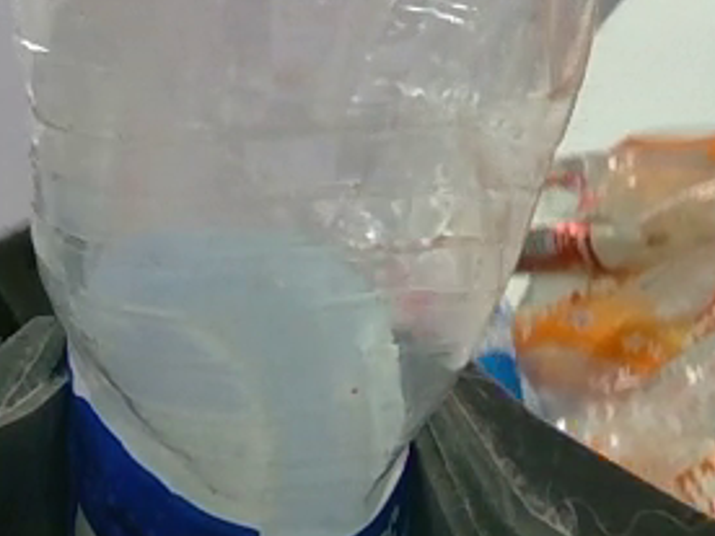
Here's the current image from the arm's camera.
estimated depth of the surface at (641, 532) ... 8.3cm
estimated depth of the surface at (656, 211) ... 53.6cm
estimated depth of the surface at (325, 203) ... 11.0cm
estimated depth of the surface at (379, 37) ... 11.1cm
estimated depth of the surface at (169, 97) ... 10.7cm
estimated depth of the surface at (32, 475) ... 10.5cm
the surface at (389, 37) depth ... 11.1cm
